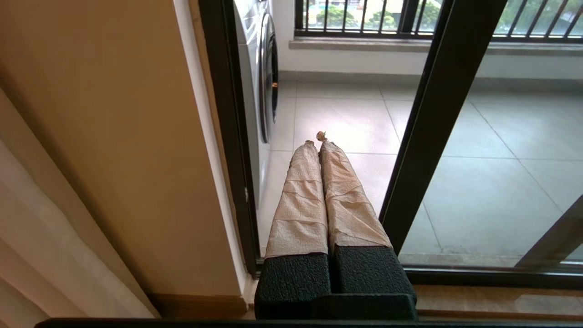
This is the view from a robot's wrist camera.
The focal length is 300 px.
### In three-dimensional space, how far apart are point x=395, y=124 and point x=2, y=312 (centimeters)?
171.3 cm.

### Order point x=561, y=303 and point x=143, y=86 by distance to the camera: which is closest?
Point x=143, y=86.

### Which one's nearer, point x=198, y=227 or point x=57, y=219?
Point x=57, y=219.

### What's the as-the-crow-flies distance from point x=198, y=227 to point x=316, y=102 (centimeters)?
140.9 cm.

### Could you estimate how far point x=2, y=312 is from the camera (centimeters)?
45.3 cm.

### Estimate how far from the lens point x=395, y=124 is. (in centimeters)
172.2 cm.

### Can you tell how far point x=316, y=102 is from the camera (centimeters)?
187.6 cm.

